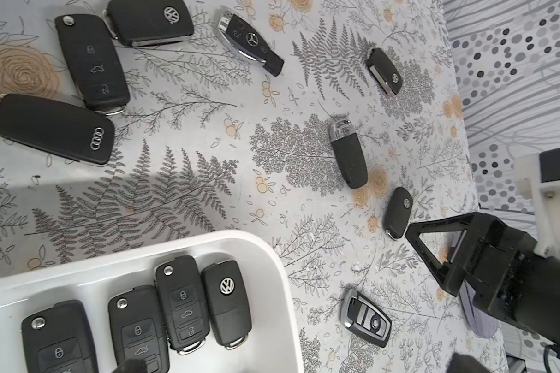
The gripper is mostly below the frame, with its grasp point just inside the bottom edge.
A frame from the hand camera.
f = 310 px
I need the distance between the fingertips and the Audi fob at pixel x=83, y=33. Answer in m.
0.257 m
